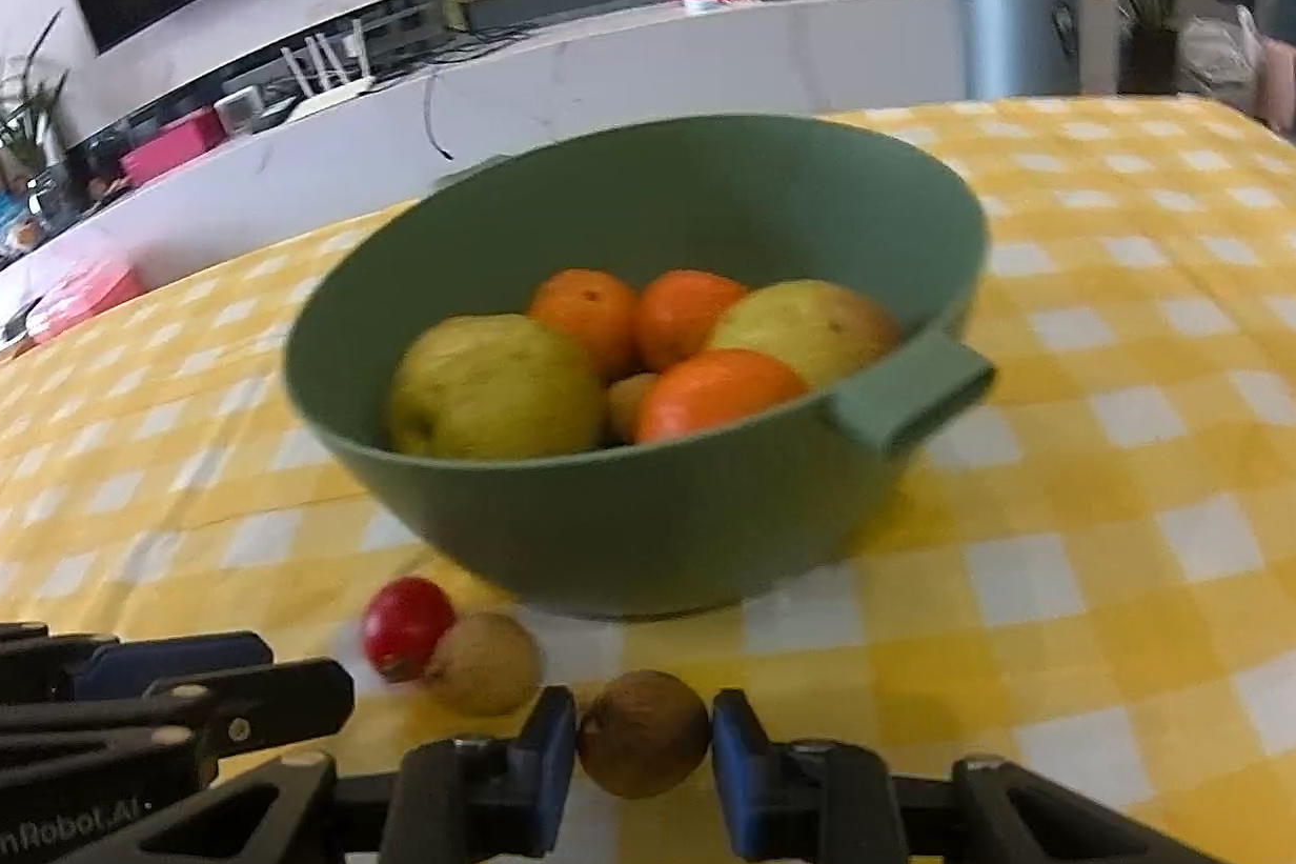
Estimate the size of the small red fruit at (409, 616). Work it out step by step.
Physical size ~ 2.9 cm
Endpoints: (374, 672), (432, 582)
Size in pixels = sqrt((432 - 374)**2 + (672 - 582)**2) = 107 px
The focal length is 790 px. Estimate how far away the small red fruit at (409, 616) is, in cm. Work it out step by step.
Distance from the camera = focal length * physical size / size in pixels = 790 * 2.9 / 107 = 21.4 cm
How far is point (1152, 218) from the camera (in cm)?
31.3
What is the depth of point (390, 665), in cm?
20.0
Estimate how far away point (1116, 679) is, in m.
0.166
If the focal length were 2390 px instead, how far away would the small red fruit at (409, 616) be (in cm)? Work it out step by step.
Distance from the camera = focal length * physical size / size in pixels = 2390 * 2.9 / 107 = 64.8 cm
